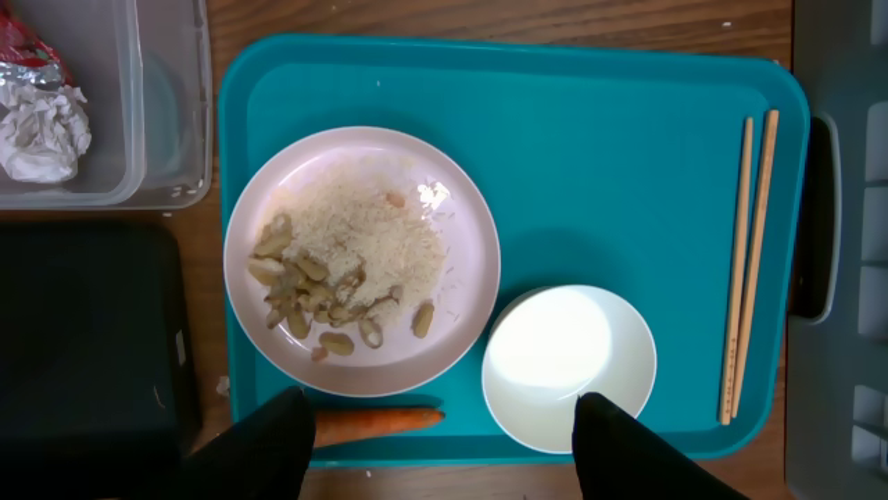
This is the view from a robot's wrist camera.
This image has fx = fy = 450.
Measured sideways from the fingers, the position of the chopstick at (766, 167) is 239 mm right.
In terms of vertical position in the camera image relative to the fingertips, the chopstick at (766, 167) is further up.
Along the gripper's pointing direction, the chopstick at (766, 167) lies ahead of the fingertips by 256 mm.
